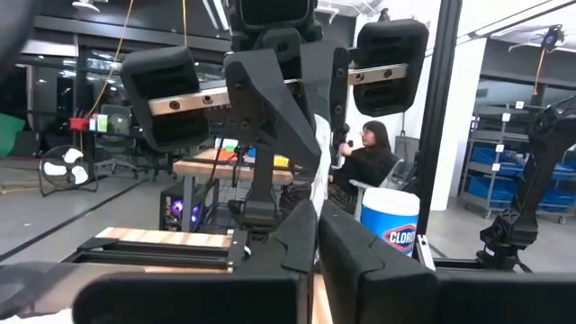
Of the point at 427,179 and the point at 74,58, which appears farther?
the point at 74,58

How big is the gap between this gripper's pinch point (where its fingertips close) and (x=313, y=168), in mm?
33

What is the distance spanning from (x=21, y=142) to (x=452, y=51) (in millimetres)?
5777

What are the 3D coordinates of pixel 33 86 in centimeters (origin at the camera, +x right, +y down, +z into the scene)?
(-380.4, -115.5, 428.0)

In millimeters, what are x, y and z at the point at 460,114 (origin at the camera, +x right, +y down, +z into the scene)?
(2396, -701, 4068)

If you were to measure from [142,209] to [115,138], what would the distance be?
136.0 cm

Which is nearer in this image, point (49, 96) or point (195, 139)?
point (195, 139)

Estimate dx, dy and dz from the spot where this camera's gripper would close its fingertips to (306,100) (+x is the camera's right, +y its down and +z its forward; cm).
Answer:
(-0.1, -5.4, 5.0)

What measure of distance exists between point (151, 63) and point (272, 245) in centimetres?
14.2

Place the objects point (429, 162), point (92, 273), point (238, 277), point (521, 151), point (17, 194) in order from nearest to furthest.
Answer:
1. point (238, 277)
2. point (92, 273)
3. point (429, 162)
4. point (17, 194)
5. point (521, 151)

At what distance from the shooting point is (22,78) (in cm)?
425.5

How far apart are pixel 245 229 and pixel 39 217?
3326mm

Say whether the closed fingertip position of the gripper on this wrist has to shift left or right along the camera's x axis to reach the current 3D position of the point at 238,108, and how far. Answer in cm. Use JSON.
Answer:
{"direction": "left", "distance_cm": 4.1}

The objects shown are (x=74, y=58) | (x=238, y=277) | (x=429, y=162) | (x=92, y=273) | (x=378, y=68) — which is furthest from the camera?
(x=74, y=58)

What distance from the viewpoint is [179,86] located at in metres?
0.184

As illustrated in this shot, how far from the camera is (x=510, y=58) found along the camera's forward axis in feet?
14.731

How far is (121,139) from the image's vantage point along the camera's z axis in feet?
13.588

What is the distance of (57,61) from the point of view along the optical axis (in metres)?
4.233

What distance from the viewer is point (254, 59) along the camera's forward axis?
16.5 cm

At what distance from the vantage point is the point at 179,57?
0.168 m

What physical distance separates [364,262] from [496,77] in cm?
565.3

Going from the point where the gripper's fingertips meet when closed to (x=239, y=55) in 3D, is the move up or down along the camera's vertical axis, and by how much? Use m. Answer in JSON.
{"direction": "up", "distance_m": 0.081}

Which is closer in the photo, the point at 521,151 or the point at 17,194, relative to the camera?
the point at 17,194

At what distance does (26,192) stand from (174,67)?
4651 mm

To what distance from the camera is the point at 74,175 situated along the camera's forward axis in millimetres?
3642

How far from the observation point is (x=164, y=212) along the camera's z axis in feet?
7.788

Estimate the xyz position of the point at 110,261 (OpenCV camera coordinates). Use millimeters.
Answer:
(-374, 201, 601)
